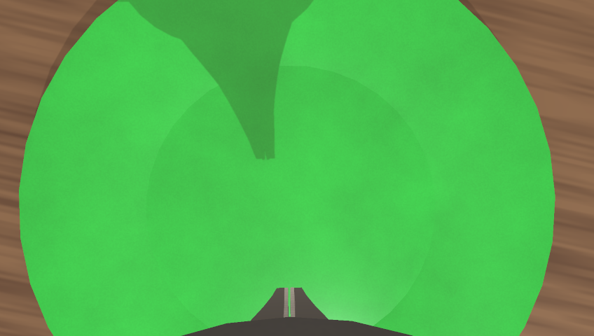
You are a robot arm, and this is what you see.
Measured from the fingertips, the plate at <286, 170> is 3.1 inches away.
For the fingertips to be even with the spot at <396, 119>, the arm must advance 2.5 inches.
The displacement from the fingertips to the spot at <575, 103> in the end-effector frame is 6.0 inches to the right, 3.1 inches up and 2.7 inches forward.
